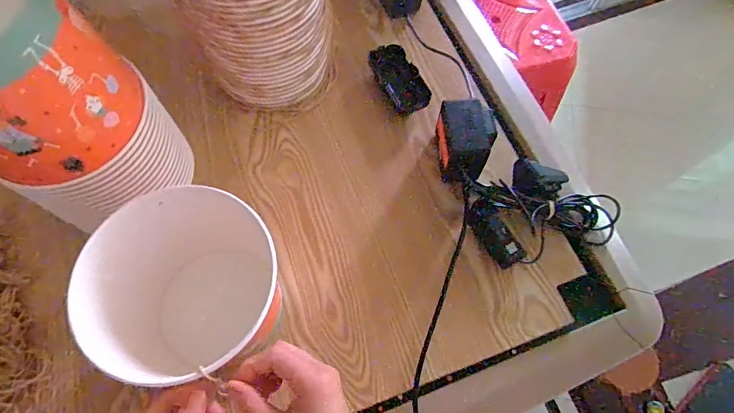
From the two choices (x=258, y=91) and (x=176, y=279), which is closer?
(x=176, y=279)

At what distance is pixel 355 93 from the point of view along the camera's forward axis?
57.1 centimetres

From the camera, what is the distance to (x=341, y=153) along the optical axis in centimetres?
53.9

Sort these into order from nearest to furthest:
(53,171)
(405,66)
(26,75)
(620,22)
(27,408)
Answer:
(26,75), (53,171), (27,408), (405,66), (620,22)

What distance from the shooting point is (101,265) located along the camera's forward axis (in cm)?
34.7

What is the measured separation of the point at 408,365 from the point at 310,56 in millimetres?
381

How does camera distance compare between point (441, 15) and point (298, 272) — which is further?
point (441, 15)

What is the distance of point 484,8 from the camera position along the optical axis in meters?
0.901

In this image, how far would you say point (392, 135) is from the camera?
0.551m

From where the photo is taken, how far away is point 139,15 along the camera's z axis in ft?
1.942

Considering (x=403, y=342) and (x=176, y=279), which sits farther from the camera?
(x=403, y=342)

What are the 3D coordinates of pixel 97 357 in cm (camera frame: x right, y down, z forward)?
(-20.2, 11.3, 30.6)

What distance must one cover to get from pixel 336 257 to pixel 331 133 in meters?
0.172

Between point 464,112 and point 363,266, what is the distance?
217mm

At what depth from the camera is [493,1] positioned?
0.908m

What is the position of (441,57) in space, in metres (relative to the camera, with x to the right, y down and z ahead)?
(0.109, -0.216, 0.600)

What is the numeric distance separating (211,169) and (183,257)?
0.532 feet

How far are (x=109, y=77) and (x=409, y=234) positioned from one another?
1.105 ft

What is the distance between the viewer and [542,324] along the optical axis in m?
0.450

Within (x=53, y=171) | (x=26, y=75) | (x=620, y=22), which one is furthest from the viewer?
(x=620, y=22)

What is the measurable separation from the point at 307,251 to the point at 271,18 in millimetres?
256

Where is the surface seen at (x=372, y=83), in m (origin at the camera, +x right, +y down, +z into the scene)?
(0.008, -0.170, 0.573)

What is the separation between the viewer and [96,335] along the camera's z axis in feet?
1.045
